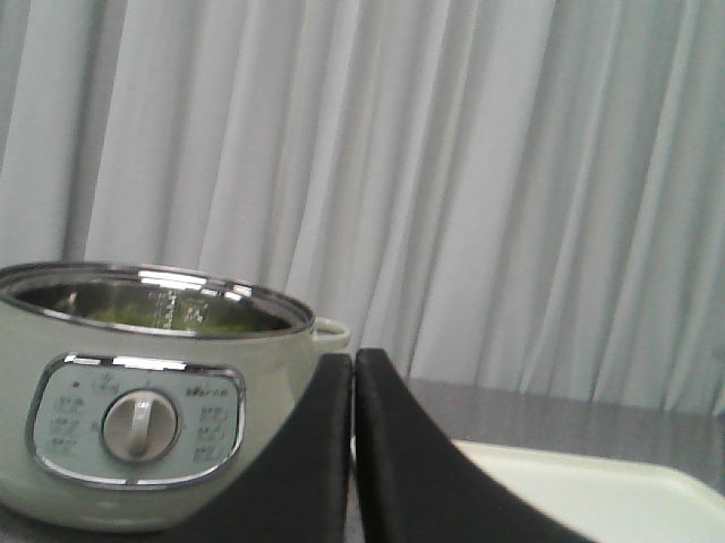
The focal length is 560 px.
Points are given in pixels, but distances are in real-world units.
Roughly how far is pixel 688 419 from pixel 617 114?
19.51 inches

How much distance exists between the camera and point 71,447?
316 millimetres

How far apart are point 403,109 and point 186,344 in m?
0.555

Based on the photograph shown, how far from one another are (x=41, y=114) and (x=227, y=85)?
0.768 feet

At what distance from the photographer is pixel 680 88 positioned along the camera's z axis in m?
0.858

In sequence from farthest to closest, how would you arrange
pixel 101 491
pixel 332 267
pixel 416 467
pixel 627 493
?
pixel 332 267 > pixel 627 493 > pixel 101 491 > pixel 416 467

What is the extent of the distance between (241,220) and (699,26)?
0.758m

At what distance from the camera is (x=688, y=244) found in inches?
36.16

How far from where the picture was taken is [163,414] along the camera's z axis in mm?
322

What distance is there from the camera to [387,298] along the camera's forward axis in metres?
0.809

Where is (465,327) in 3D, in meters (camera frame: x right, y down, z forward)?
(0.177, 0.122, 0.839)

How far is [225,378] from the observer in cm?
34.3

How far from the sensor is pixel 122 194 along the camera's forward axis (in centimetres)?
73.9

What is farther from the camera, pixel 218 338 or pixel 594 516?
pixel 594 516

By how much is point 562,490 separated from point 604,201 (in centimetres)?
50.4

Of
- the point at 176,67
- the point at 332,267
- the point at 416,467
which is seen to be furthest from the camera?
the point at 332,267

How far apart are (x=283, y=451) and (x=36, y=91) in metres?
0.769

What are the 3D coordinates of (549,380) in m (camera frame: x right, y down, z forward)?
(0.323, 0.214, 0.893)

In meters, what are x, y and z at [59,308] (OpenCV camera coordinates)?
(-0.232, 0.051, 0.457)

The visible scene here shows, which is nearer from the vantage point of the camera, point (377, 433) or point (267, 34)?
point (377, 433)

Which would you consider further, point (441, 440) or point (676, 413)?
point (676, 413)

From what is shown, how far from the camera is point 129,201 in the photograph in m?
0.743

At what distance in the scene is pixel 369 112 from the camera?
0.799 meters
